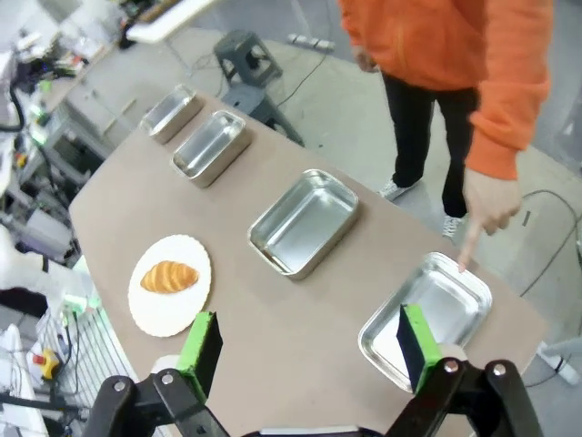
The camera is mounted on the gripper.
Question: How wide must the gripper open to fit around the croissant?
Answer: My estimate is 65 millimeters.

Question: depth from camera for the croissant
Answer: 609 millimeters or so.

